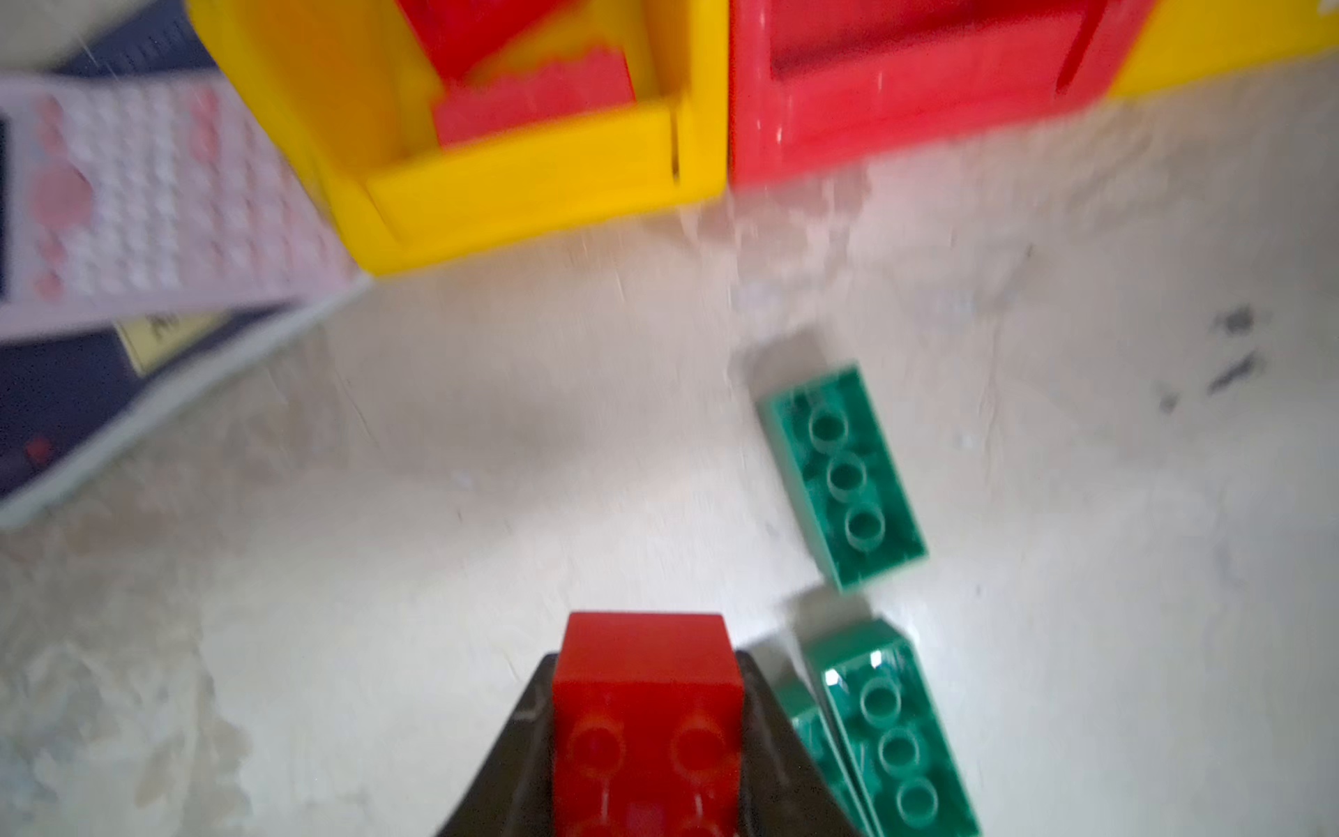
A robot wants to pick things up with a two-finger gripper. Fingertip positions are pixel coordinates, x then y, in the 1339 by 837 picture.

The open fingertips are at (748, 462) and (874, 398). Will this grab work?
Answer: Yes

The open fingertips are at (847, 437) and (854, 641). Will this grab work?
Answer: No

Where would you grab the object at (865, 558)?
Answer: [[757, 502], [895, 443]]

